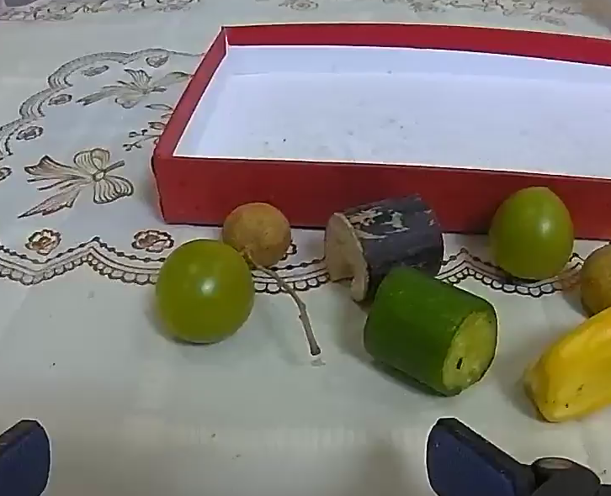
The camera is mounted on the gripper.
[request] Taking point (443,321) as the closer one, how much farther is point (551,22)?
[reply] 350 millimetres behind.
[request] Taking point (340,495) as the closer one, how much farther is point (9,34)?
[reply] 368 millimetres behind.
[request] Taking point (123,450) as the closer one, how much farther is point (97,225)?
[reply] 97 millimetres behind.
